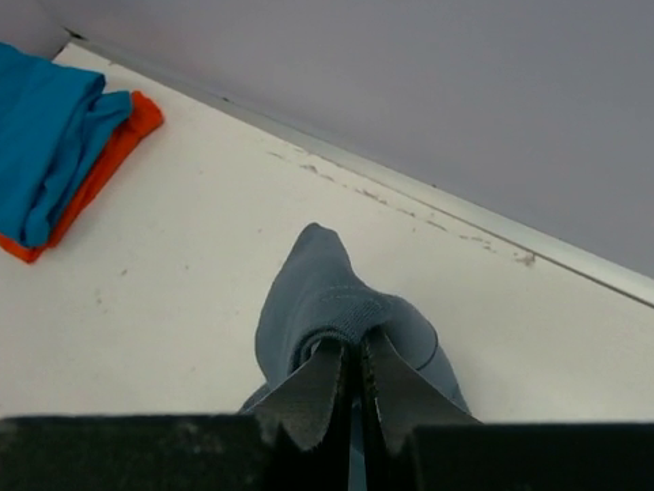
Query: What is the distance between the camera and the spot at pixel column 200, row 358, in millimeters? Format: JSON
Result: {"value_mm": 497}
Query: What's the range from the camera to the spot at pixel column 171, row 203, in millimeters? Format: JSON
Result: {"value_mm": 575}
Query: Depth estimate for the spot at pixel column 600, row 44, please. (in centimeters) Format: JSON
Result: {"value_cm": 25.6}
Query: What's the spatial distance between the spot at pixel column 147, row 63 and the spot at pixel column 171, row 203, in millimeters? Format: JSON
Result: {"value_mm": 215}
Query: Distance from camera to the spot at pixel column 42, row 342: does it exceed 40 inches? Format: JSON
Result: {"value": false}
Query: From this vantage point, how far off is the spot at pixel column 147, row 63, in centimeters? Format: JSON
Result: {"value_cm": 67.5}
